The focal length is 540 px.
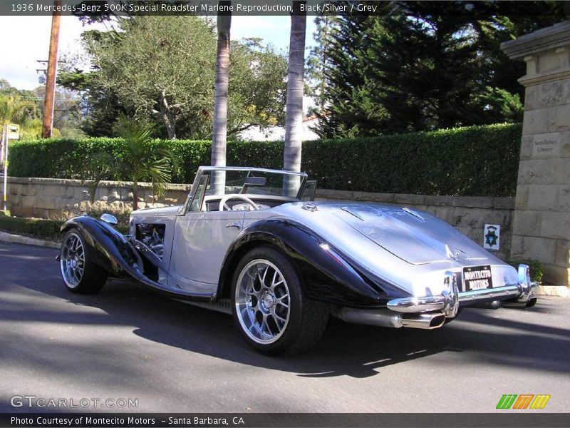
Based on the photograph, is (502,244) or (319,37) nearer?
(502,244)

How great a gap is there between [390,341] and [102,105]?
77.8 ft

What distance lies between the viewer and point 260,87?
25.9 metres

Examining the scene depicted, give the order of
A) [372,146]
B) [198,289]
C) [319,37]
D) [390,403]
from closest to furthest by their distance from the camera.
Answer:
[390,403] → [198,289] → [372,146] → [319,37]

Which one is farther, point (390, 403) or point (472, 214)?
point (472, 214)

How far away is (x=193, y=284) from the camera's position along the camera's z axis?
16.4ft

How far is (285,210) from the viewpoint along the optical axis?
4.28 m

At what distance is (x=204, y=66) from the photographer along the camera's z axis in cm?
2305

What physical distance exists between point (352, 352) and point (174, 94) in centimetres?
2036

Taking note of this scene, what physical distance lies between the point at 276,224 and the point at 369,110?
17080 millimetres

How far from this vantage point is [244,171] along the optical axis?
5.74 meters

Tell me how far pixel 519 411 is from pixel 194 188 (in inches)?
131

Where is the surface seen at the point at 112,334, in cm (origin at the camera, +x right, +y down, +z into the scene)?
(-148, 103, 459)

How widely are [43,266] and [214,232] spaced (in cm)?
458

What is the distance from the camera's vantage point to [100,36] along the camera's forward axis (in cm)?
2605

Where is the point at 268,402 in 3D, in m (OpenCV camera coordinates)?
(-0.10, 1.14, 3.24)

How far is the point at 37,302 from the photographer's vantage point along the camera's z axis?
5.66 metres

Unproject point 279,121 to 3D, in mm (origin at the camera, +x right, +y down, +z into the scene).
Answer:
(-280, -4840, 28094)

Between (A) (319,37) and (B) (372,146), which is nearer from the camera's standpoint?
(B) (372,146)

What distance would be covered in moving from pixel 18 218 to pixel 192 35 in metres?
12.2

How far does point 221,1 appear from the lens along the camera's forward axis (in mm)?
11281

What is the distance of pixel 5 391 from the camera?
3312 mm

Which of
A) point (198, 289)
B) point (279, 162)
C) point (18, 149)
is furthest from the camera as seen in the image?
point (18, 149)
